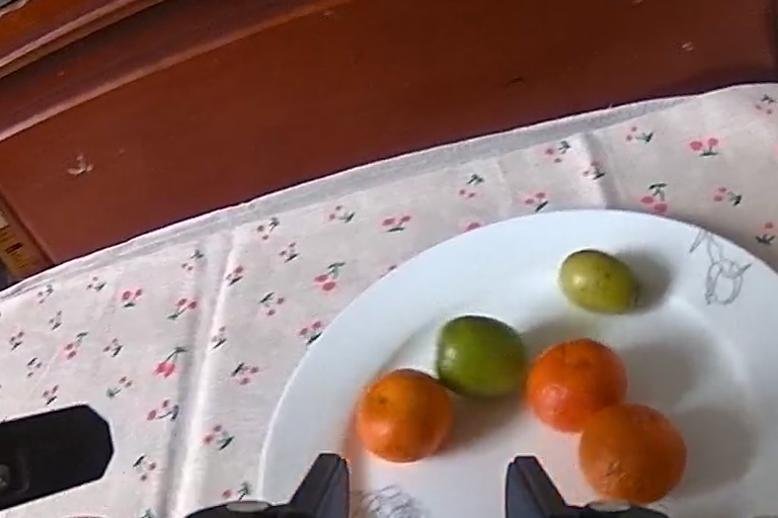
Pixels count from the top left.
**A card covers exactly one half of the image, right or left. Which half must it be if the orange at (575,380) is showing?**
left

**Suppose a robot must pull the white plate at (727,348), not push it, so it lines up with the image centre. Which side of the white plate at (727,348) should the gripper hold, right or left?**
left

